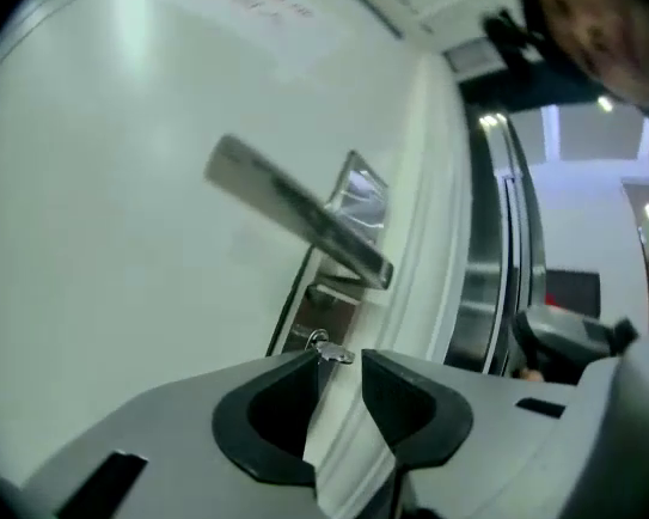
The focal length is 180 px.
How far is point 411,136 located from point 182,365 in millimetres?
392

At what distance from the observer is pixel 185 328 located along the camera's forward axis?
3.83 inches

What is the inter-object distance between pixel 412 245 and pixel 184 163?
21.7 centimetres

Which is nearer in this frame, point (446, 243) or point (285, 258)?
point (285, 258)

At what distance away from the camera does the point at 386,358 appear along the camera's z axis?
0.088 metres

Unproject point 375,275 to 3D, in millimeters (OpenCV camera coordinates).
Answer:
(32, 10, 110)

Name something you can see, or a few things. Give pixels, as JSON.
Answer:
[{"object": "key", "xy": [334, 353]}]

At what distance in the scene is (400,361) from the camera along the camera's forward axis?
82 mm

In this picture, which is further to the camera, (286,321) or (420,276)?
(420,276)

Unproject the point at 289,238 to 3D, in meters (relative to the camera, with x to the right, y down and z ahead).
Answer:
(-0.027, -0.016, 0.137)

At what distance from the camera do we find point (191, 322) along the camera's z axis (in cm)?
9.9

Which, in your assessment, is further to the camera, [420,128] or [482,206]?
[482,206]

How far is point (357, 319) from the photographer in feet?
0.566

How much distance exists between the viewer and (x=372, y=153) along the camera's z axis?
0.636 ft

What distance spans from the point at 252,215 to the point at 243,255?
1.12 inches

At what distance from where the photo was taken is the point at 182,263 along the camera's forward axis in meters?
0.097

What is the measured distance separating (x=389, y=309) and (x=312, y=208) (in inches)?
5.25

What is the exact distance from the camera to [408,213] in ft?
0.640
